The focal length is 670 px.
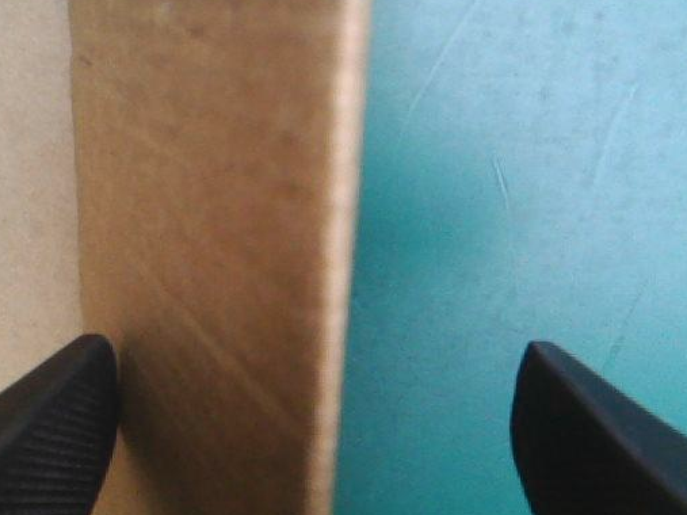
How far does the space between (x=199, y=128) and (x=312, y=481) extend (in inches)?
1.84

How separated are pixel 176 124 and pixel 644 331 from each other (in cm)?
13.7

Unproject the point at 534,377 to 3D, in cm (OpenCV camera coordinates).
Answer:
(3.2, 2.0, 11.6)

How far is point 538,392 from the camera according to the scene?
4.48 inches

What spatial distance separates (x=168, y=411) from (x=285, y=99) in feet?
0.211

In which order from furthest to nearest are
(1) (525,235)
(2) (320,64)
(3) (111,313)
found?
(1) (525,235) → (3) (111,313) → (2) (320,64)

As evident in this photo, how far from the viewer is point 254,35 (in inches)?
2.90

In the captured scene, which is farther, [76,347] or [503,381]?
[503,381]

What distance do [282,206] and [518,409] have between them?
71mm

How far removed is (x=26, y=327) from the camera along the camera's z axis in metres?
0.173

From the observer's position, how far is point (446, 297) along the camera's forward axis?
176 mm

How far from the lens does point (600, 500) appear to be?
0.313 ft

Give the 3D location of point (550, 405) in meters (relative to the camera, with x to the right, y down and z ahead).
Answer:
(0.032, 0.023, 0.110)

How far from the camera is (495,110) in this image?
160 mm

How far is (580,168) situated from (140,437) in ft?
0.382

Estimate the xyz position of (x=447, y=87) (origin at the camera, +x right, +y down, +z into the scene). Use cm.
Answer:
(2.5, -4.0, 15.8)

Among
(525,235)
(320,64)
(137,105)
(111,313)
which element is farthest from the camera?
(525,235)

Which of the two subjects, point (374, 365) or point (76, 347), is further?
point (374, 365)

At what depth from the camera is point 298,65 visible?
0.068 metres

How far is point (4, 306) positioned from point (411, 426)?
11.2cm

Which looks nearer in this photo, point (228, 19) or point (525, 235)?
point (228, 19)

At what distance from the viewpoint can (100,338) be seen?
11.5 cm

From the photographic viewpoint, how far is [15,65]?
15.2 cm
